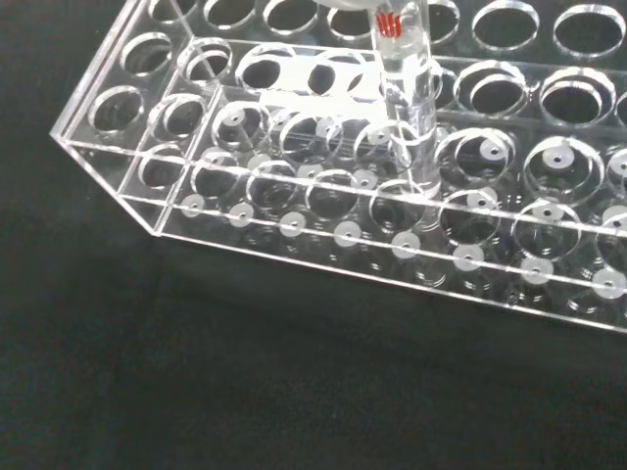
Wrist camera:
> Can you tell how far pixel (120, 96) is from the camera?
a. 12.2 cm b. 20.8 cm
b.
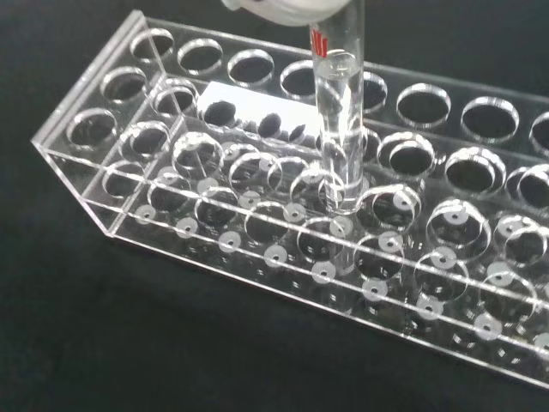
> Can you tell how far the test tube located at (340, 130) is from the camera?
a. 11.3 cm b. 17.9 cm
b.
